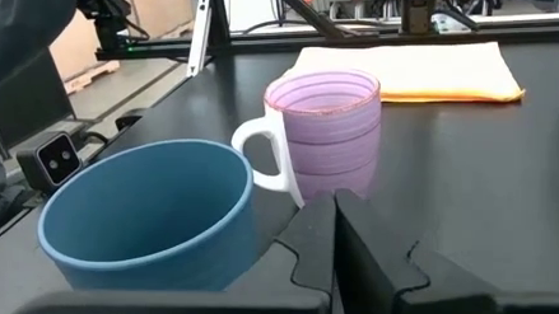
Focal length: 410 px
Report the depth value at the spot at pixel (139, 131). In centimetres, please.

51.1cm or so.

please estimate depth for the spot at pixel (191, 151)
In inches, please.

It's about 8.1in away.

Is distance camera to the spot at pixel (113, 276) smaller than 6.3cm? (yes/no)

no

